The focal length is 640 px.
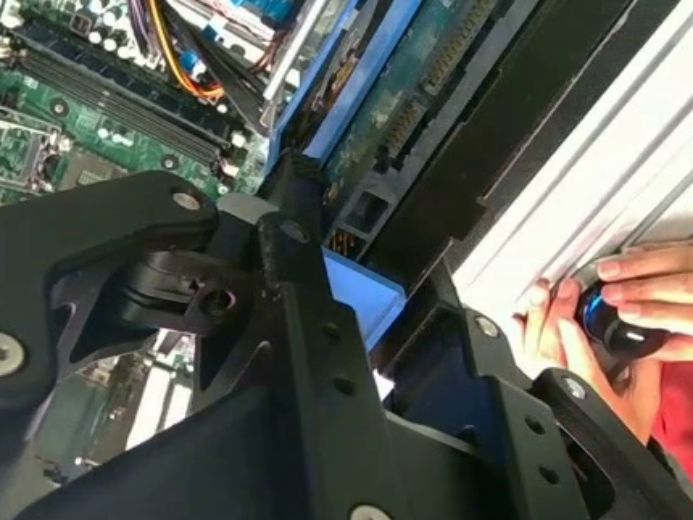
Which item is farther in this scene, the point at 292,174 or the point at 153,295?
the point at 292,174

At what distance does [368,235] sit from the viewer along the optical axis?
127 mm

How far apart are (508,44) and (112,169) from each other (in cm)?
35.1

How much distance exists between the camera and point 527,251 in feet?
1.57

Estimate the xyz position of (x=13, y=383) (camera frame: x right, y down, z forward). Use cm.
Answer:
(-3.3, 1.2, 6.2)

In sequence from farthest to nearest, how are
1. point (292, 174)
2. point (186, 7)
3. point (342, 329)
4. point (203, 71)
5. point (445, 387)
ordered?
point (203, 71), point (186, 7), point (292, 174), point (445, 387), point (342, 329)

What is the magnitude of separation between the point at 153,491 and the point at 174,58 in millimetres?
304

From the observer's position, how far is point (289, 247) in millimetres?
109

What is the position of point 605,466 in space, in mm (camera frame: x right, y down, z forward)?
(42, 34, 107)

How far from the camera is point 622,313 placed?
44.4 cm

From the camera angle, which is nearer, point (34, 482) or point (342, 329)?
point (34, 482)

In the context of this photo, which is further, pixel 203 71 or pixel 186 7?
pixel 203 71

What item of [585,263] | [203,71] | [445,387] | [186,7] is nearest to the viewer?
[445,387]

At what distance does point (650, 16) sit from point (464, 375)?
0.17 metres

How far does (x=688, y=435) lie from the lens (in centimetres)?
74.1

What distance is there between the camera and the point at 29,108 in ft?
1.26

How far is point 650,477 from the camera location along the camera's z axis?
0.10 m

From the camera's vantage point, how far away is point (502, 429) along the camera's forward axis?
0.09 meters

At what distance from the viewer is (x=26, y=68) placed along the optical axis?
0.36 m

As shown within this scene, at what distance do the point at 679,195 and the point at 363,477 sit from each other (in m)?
0.46

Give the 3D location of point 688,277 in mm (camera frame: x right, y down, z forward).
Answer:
(223, 12, 428)

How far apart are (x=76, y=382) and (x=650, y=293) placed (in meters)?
0.40

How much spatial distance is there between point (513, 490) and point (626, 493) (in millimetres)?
34
